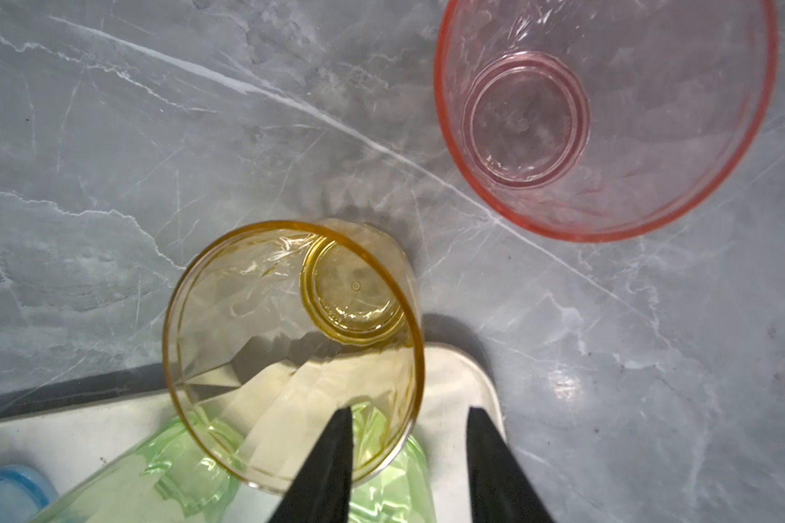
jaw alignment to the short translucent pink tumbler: Right 10 cm, then up 8 cm.
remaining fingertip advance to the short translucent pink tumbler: 13 cm.
